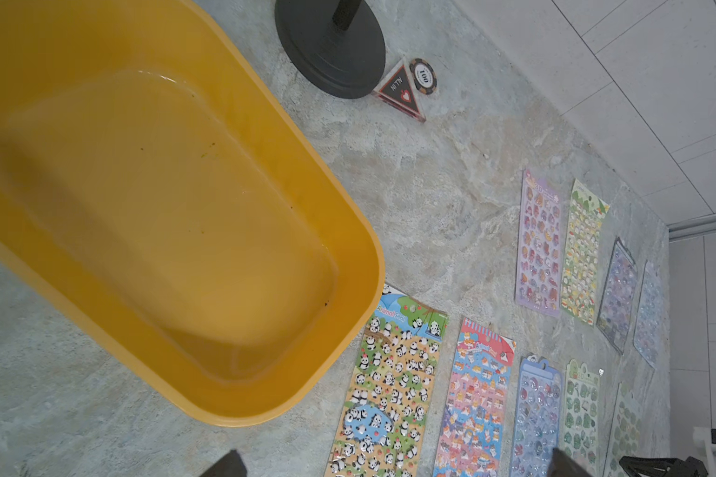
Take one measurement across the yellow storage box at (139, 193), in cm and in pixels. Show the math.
Physical size ≈ 16.7 cm
Opposite edges: (50, 302), (248, 62)
Size in the image = √((248 − 50)² + (302 − 62)²) = 311 px
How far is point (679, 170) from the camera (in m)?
0.617
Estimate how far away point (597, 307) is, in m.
0.511
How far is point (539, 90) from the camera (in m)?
0.499
